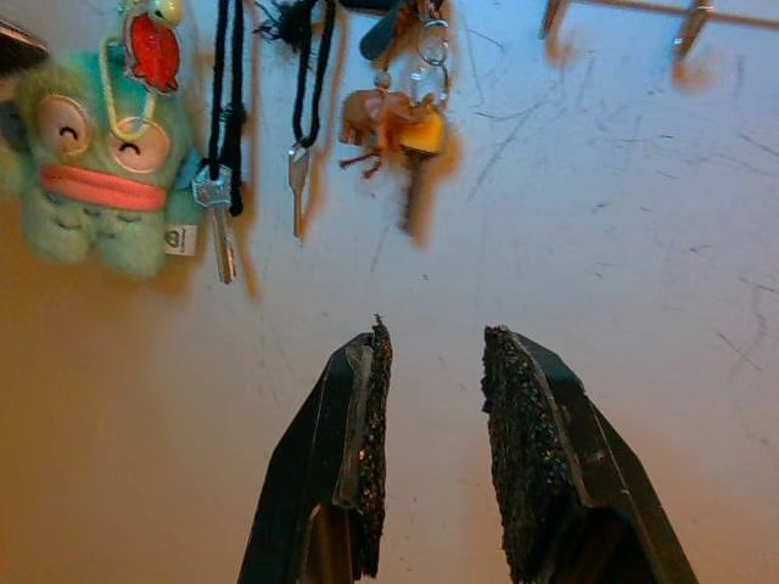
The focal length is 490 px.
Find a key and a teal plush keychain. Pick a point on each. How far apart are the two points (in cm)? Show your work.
Key: pixel (298, 155), depth ≈ 20.6 cm
Teal plush keychain: pixel (101, 158), depth ≈ 19.7 cm
Difference in the image plane ≈ 7.8 cm
Depth difference = 20.6 - 19.7 = 0.9 cm
Distance = √(difference in the image plane² + depth difference²) = √(7.8² + 0.9²) = 7.9 cm
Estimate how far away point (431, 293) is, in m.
0.201
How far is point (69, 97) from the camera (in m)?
0.189
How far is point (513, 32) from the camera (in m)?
0.169
